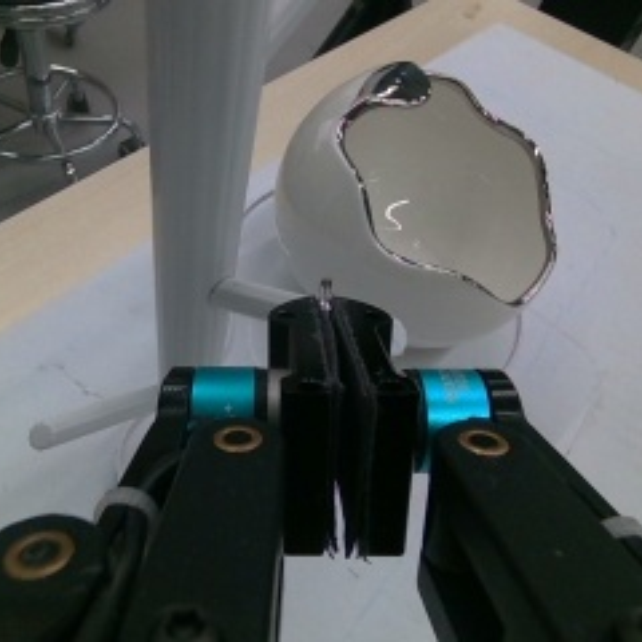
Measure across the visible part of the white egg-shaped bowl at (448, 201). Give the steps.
Actual size: about 13.1 cm
Opposite edges: (290, 140), (551, 270)
Size in the image = sqrt((551 - 290)^2 + (270 - 140)^2) = 292 px
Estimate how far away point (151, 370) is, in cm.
27.9
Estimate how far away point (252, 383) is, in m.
0.088
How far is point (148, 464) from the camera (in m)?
0.077
